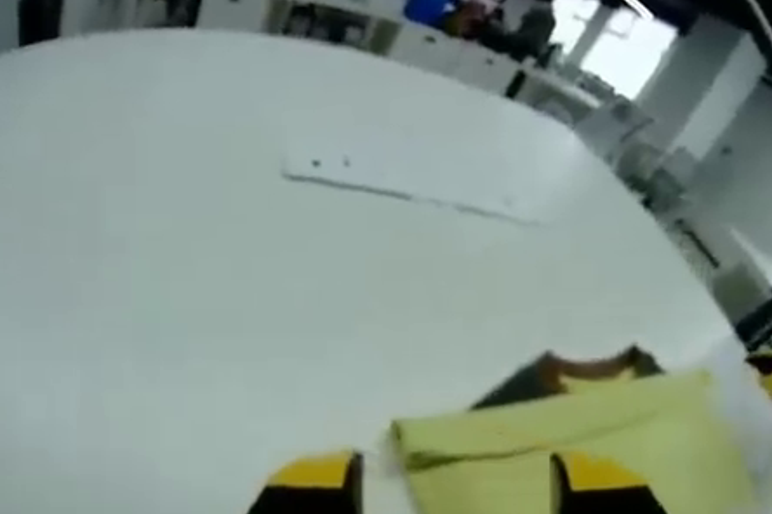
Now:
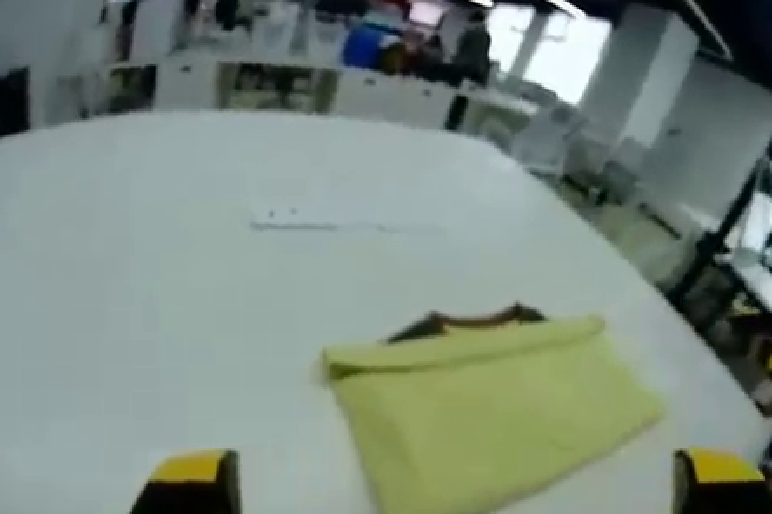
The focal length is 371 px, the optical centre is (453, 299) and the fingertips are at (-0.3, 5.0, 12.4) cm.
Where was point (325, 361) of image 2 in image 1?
[399, 439]
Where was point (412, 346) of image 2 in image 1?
[517, 415]
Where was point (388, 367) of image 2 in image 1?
[486, 454]
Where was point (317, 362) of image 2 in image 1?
[387, 435]
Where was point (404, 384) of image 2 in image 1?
[505, 474]
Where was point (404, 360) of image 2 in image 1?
[506, 443]
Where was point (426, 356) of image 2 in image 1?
[534, 436]
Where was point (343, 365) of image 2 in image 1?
[429, 454]
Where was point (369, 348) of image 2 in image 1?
[460, 418]
